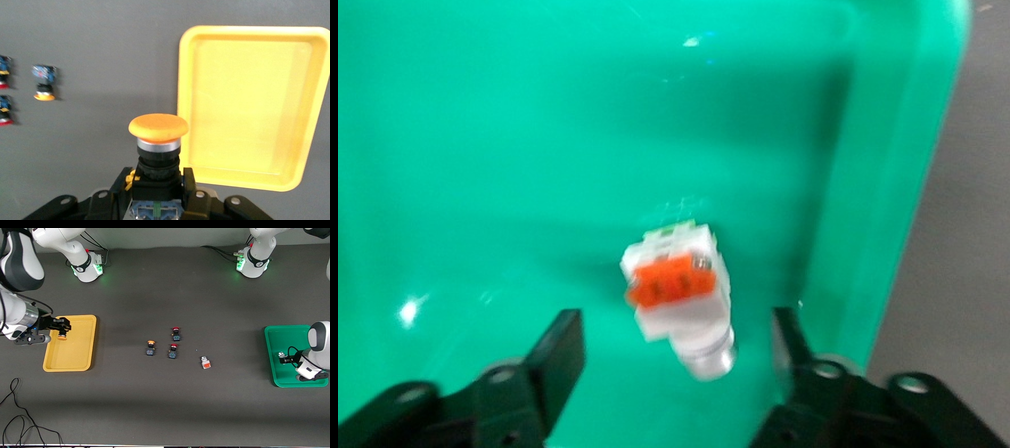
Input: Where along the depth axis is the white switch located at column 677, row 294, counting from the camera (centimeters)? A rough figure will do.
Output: 17 cm.
